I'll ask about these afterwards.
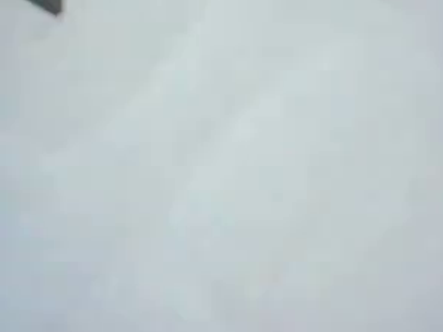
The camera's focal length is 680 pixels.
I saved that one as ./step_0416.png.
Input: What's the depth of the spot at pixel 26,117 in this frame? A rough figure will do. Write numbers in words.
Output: twenty-one centimetres
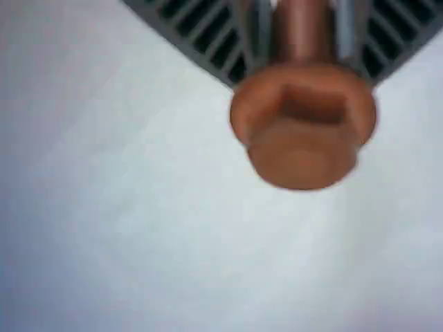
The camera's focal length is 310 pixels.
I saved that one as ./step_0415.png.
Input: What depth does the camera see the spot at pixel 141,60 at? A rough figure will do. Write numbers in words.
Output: fourteen centimetres
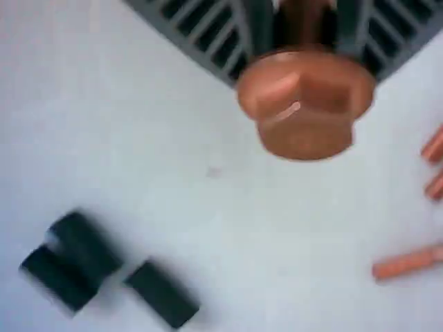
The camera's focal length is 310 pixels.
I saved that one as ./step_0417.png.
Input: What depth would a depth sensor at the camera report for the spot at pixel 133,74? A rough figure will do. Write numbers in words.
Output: twenty-eight centimetres
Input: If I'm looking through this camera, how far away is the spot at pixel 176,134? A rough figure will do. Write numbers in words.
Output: twenty-eight centimetres
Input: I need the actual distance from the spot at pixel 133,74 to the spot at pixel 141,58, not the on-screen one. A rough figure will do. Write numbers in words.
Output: two centimetres
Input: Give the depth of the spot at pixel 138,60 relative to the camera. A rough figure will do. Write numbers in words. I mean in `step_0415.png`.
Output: fourteen centimetres
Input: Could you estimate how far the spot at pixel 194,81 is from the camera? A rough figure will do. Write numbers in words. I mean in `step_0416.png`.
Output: twenty-two centimetres
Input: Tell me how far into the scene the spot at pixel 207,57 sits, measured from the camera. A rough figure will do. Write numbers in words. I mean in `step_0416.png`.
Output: twenty-two centimetres
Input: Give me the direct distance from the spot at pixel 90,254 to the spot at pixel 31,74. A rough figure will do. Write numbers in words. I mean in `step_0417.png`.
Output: sixteen centimetres
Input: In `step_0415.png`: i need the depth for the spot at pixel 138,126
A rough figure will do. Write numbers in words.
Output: sixteen centimetres
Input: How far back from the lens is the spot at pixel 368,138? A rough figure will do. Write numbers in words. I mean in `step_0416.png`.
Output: twenty-four centimetres
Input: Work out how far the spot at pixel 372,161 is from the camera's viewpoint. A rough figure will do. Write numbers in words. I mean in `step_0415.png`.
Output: seventeen centimetres
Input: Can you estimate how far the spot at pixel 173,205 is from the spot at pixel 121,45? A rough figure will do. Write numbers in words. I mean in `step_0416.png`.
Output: six centimetres
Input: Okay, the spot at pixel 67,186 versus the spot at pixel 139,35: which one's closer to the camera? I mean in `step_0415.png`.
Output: the spot at pixel 139,35
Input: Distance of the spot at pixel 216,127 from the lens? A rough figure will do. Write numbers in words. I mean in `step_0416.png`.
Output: twenty-three centimetres
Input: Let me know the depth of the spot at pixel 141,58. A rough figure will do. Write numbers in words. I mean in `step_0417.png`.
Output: twenty-nine centimetres
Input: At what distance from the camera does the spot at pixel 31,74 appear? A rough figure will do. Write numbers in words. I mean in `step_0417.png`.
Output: twenty-seven centimetres
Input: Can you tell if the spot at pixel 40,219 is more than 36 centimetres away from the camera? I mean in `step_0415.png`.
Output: no
